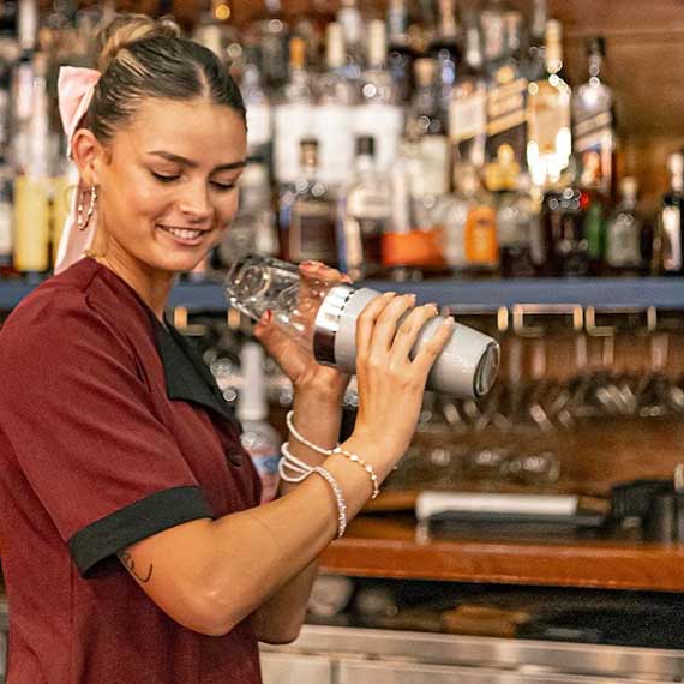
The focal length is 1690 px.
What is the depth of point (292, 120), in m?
3.107
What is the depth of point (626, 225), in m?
2.852
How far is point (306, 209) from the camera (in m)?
3.029
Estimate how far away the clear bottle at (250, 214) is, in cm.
308.6
